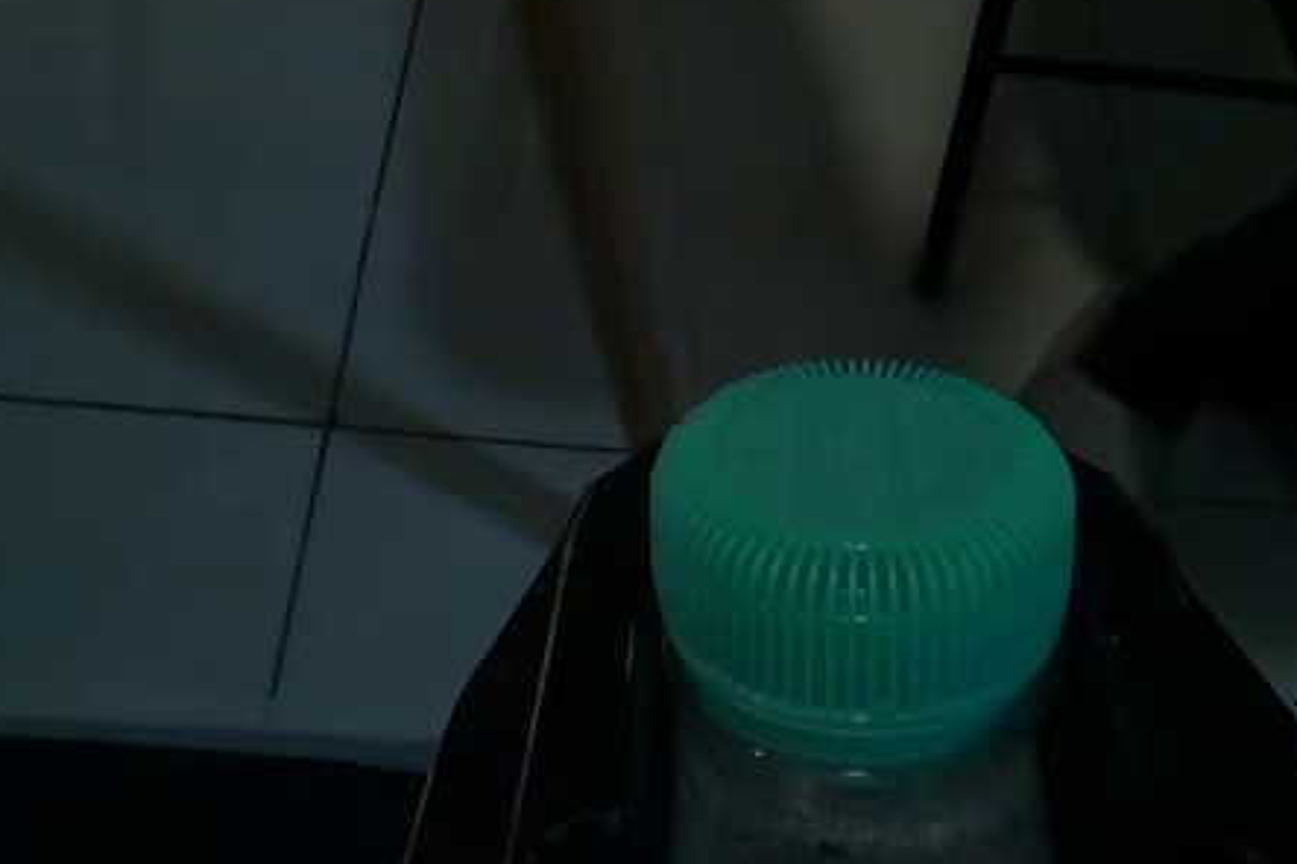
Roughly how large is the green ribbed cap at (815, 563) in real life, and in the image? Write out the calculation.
Real size ≈ 2.4 cm
Edge pixels: (654, 563), (1070, 563)
Size in pixels = 1070 - 654 = 416 px
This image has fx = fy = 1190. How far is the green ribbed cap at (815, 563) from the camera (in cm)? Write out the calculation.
Distance = focal length × real size / size in pixels = 1190 × 2.4 / 416 = 6.9 cm
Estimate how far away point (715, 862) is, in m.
0.070
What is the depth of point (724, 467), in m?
0.073
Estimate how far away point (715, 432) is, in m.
0.078
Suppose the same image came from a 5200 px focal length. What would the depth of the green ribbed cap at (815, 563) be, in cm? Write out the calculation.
Distance = focal length × real size / size in pixels = 5200 × 2.4 / 416 = 30.0 cm
